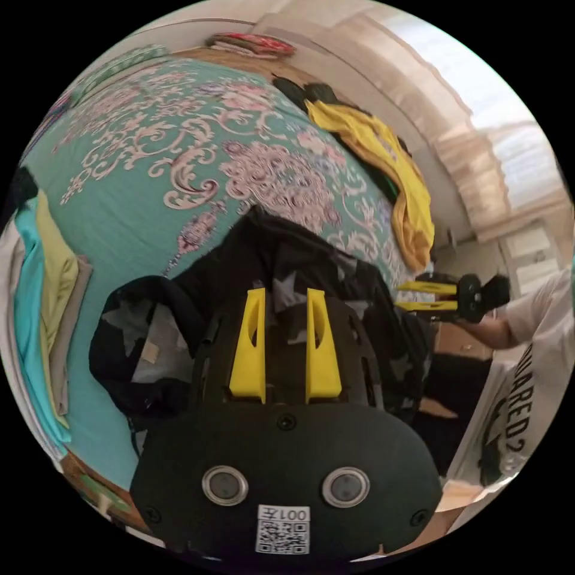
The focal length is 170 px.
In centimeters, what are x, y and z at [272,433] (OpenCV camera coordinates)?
(-0.5, 4.5, 4.3)

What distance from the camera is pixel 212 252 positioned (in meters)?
0.190

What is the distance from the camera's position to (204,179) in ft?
0.669

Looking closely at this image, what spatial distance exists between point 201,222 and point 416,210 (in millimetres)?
635

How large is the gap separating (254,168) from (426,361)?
1.979 ft

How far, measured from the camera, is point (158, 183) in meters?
0.171

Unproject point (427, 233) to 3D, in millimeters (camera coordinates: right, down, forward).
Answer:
(513, -217, 481)

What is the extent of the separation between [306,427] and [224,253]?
0.195 m

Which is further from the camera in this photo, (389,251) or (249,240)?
(389,251)

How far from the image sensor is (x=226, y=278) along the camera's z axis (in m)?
0.190

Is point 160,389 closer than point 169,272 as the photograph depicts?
Yes

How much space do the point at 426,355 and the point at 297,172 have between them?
1.794 ft

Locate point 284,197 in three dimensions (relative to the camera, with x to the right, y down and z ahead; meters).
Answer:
(-0.008, -0.158, 0.261)

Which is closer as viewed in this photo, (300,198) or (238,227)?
(238,227)

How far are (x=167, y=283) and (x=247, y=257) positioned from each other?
101mm

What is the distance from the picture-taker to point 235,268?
0.198 m

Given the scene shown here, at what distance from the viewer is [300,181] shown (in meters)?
0.282

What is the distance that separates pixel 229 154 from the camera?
22.7 cm

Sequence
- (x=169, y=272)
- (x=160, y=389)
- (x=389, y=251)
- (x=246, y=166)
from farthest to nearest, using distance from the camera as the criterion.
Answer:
(x=389, y=251)
(x=246, y=166)
(x=169, y=272)
(x=160, y=389)

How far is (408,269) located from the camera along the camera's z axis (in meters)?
0.425

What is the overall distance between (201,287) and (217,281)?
0.020 metres

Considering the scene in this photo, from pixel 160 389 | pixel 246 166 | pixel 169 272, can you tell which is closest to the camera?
pixel 160 389

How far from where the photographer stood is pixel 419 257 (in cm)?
40.7
